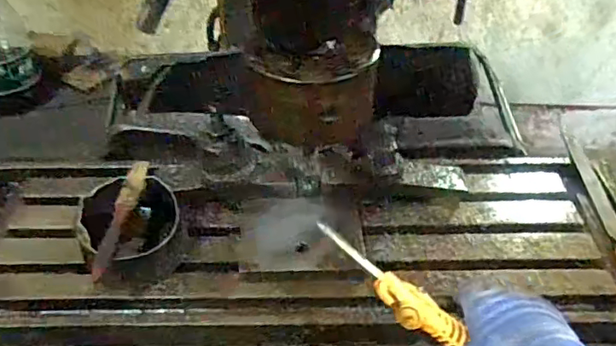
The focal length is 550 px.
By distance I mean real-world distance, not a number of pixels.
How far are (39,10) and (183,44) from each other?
0.476m

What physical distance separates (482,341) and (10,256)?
1.638 feet

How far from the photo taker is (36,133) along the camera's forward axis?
1.536 m

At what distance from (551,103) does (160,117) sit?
65.12 inches

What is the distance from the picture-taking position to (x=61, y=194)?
0.725 meters

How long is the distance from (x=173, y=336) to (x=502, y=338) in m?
0.426

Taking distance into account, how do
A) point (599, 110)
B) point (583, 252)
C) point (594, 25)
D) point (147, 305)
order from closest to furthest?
point (147, 305), point (583, 252), point (594, 25), point (599, 110)

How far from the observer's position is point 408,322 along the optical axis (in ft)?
1.401

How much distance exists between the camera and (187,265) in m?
0.576

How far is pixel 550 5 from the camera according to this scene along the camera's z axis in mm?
1761

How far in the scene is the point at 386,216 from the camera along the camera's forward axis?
626 millimetres

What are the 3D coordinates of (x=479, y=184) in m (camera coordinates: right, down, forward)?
(0.211, 0.015, 0.686)

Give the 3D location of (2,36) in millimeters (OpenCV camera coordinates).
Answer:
(-803, -360, 1434)

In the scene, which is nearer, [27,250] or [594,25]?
[27,250]

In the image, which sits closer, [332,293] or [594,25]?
[332,293]

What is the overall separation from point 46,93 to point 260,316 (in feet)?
4.156

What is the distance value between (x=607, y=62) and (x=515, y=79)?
0.292 meters

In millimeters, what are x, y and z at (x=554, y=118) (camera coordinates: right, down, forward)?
(899, -199, 2042)

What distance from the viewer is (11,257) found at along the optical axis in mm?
600

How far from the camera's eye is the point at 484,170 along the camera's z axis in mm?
696

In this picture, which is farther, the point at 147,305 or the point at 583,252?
the point at 583,252

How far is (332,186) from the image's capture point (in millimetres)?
625

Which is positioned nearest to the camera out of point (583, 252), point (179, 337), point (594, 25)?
point (583, 252)
